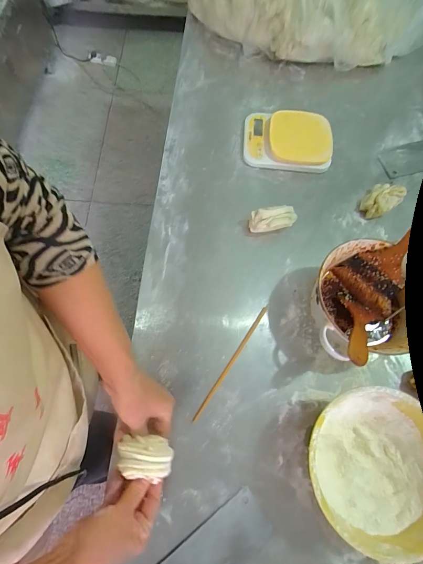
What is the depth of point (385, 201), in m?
0.629
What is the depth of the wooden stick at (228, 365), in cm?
53.9
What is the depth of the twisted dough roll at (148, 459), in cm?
39.2
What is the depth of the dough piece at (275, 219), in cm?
61.4
